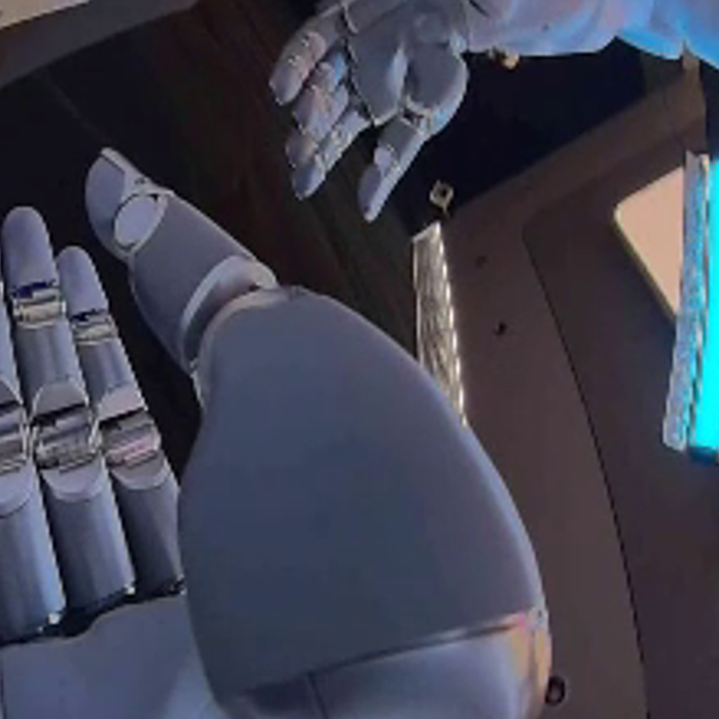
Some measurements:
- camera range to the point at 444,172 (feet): 10.8
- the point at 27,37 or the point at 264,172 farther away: point at 264,172
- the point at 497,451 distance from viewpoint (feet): 6.1
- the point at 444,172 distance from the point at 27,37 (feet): 10.9
